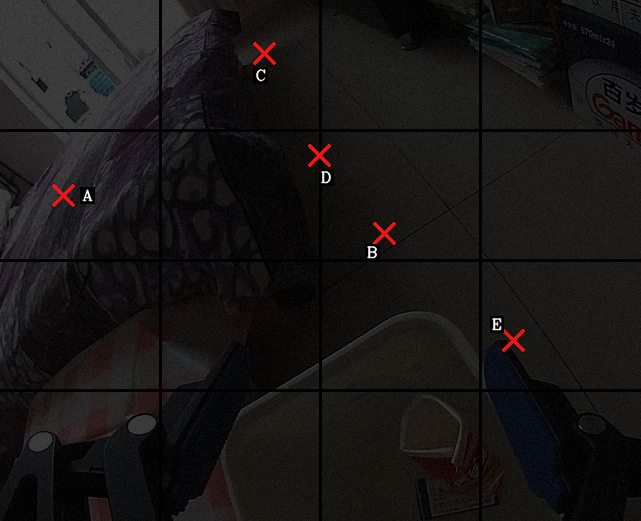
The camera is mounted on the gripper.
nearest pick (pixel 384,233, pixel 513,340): Pixel 513,340
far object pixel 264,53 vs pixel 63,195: Pixel 264,53
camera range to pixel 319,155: 0.902 meters
